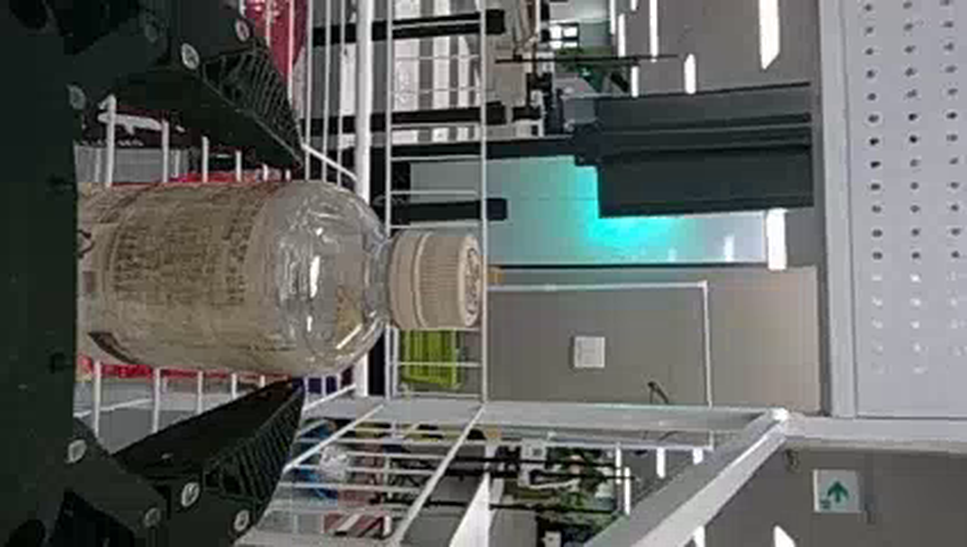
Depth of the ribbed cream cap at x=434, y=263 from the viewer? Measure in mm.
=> Estimated at 143 mm.
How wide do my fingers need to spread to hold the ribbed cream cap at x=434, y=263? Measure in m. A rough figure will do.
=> Just about 0.03 m.
